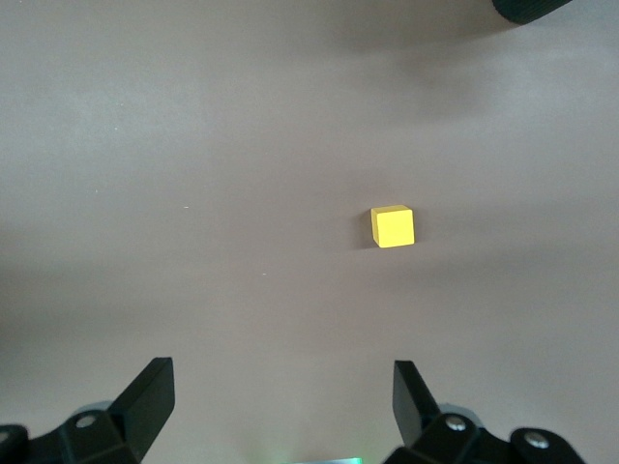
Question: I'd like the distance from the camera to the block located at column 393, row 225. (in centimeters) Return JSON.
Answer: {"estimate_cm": 51.1}

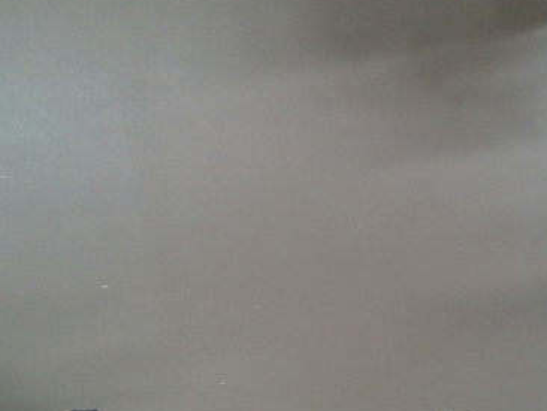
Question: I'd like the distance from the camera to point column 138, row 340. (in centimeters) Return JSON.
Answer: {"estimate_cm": 58.9}

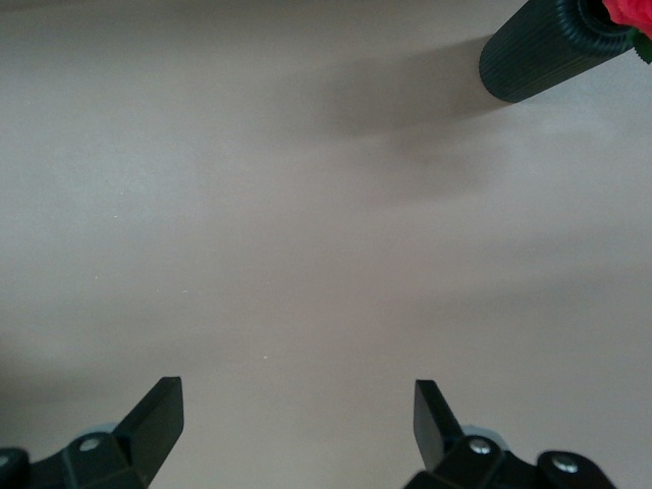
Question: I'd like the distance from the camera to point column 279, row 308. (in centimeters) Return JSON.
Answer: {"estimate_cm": 57.5}

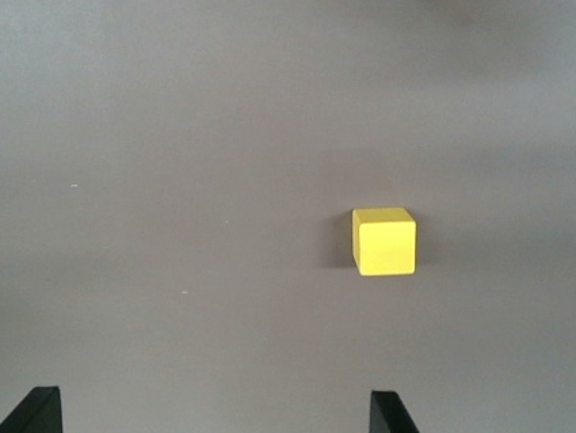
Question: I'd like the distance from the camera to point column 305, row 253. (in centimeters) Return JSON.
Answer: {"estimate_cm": 52.4}

